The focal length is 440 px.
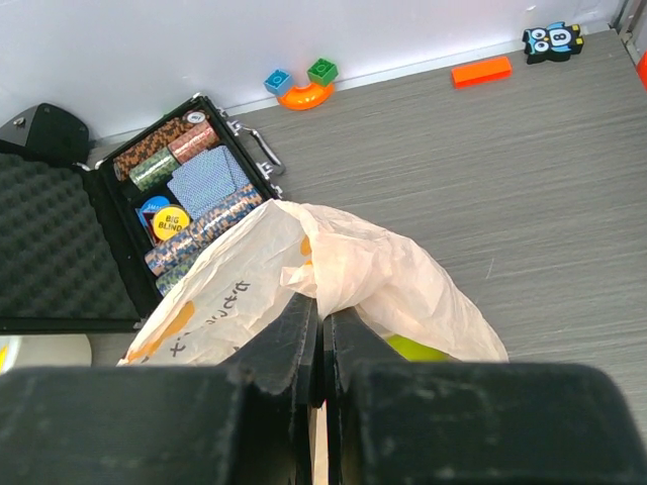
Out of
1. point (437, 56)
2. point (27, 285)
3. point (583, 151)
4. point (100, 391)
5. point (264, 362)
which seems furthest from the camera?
point (437, 56)

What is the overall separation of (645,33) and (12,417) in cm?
77.4

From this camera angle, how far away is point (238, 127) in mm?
638

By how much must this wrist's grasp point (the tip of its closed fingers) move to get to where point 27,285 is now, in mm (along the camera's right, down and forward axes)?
(-302, 27, 299)

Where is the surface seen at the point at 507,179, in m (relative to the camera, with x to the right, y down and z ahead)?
(0.229, -0.079, 0.538)

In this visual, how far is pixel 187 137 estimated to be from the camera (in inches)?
25.25

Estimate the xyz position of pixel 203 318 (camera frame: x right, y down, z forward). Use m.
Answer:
(-0.055, 0.035, 0.200)

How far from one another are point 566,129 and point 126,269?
0.59 m

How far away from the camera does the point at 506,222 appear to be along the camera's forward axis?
1.695 feet

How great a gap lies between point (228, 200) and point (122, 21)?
0.908 feet

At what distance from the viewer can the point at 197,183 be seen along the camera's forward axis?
0.62 meters

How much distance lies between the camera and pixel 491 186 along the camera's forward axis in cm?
54.0

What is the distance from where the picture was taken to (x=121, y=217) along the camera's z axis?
0.62 meters

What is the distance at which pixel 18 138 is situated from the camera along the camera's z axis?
0.65 metres

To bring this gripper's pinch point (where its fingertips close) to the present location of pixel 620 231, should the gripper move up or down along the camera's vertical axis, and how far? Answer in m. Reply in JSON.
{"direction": "up", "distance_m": 0.029}

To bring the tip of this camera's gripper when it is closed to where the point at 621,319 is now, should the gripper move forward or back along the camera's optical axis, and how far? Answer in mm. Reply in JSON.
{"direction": "forward", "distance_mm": 296}

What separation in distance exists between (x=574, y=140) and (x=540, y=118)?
0.05 m

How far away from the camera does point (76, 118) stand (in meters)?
0.71

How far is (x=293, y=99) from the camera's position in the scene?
660mm

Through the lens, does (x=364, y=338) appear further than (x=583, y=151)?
No

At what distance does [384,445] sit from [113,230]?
2.123 feet

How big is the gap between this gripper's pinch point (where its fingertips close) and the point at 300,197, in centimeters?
45.9

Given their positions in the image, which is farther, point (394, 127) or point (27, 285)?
point (394, 127)

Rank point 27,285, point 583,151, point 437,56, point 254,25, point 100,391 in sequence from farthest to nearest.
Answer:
1. point 437,56
2. point 254,25
3. point 583,151
4. point 27,285
5. point 100,391

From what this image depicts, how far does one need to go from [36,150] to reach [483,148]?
0.64 meters

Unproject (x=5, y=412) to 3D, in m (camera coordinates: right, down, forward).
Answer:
(-0.024, 0.013, 0.032)

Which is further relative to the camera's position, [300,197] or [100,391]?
[300,197]
